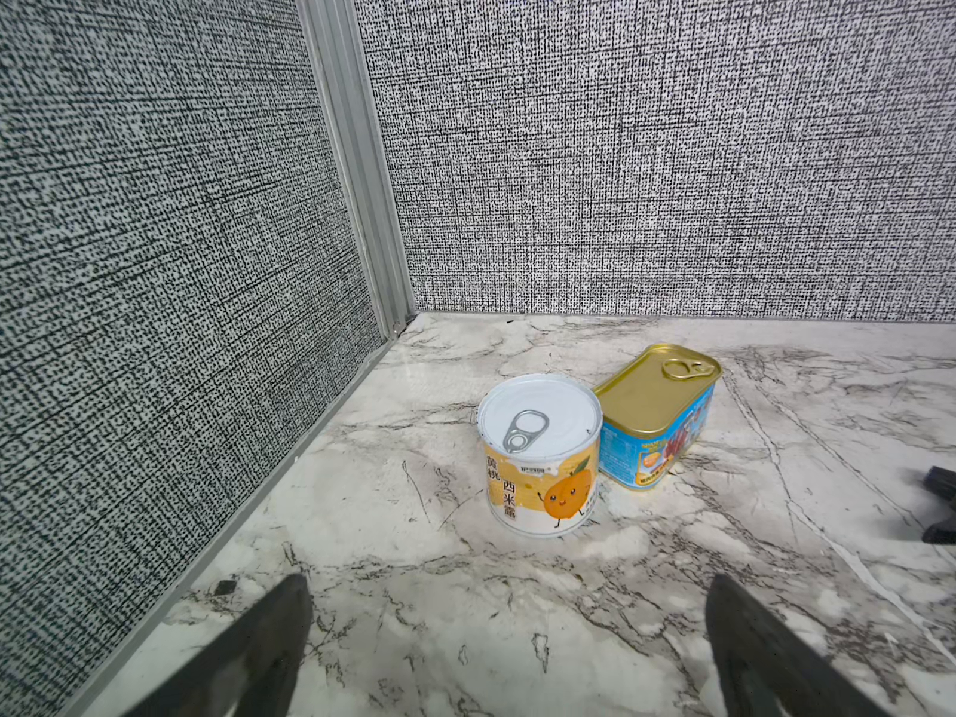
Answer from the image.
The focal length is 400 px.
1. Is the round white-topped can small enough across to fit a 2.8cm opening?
No.
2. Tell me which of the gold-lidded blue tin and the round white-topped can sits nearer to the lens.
The round white-topped can.
